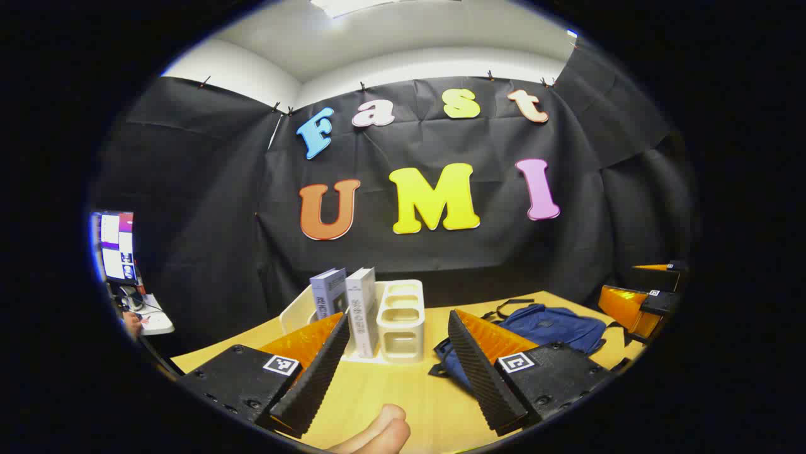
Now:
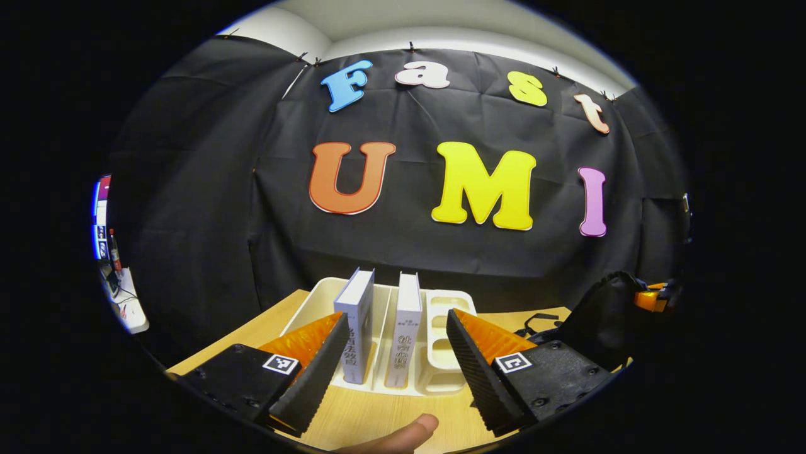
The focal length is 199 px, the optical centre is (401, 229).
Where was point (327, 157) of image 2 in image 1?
[310, 197]
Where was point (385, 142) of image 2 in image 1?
[351, 179]
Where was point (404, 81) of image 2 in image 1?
[359, 124]
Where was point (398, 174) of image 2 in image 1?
[364, 203]
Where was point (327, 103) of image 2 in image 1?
[304, 151]
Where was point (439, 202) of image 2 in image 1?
[397, 218]
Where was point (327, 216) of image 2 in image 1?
[316, 243]
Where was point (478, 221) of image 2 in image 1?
[431, 227]
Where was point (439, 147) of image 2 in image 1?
[391, 176]
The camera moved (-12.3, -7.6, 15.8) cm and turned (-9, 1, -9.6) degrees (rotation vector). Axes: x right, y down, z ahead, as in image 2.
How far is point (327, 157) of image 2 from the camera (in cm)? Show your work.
In image 1: (310, 197)
Lens distortion: too large to triangulate
Depth ≈ 61.5 cm
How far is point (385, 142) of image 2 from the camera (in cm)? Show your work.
In image 1: (351, 179)
Lens distortion: too large to triangulate
Depth ≈ 60.0 cm
